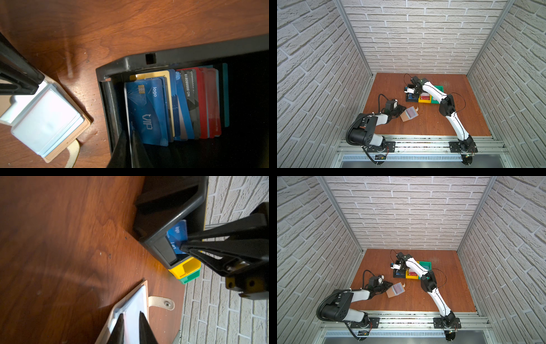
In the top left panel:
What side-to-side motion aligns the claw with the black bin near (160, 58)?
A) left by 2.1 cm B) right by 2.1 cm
B
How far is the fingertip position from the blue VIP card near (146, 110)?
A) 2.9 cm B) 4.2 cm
B
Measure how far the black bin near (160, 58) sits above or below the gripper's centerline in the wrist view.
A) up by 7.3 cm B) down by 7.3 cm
A
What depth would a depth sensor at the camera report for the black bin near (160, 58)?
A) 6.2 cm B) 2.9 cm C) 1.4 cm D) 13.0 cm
A
